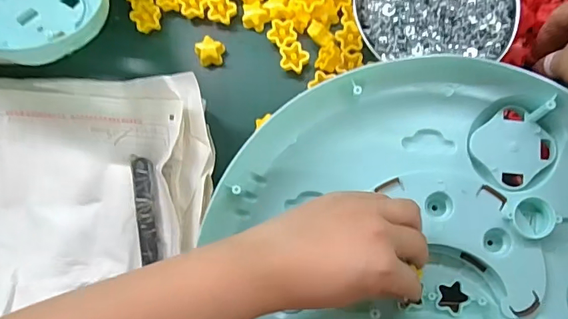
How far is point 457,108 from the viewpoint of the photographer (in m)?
0.329

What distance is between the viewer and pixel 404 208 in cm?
27.5

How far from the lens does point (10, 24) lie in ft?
1.329

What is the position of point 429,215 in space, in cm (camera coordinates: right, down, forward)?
(11.2, 4.3, 32.2)

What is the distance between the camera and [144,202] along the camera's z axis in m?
0.400

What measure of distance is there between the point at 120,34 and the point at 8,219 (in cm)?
19.0

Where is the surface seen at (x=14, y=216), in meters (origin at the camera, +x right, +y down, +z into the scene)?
(-0.227, 0.050, 0.414)

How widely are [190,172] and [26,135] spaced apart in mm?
149

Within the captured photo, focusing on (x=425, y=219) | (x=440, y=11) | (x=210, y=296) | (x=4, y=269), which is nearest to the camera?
(x=210, y=296)

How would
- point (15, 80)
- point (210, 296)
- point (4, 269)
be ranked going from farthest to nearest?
point (15, 80) → point (4, 269) → point (210, 296)

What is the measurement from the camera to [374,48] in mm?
364

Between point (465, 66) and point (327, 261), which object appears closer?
point (327, 261)

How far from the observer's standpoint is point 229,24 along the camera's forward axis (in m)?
0.433

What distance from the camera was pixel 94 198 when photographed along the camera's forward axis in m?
0.411

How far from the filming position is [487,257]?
30.7 cm

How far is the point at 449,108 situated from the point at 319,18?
0.154 m

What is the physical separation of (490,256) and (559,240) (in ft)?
0.178

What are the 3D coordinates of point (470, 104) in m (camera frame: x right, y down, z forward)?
(0.145, -0.043, 0.326)

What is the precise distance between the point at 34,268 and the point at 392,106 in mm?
325

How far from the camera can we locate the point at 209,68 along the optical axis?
1.433 ft

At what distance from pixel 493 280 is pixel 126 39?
1.278ft

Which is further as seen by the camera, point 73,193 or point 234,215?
point 73,193

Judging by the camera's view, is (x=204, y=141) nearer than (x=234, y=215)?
No
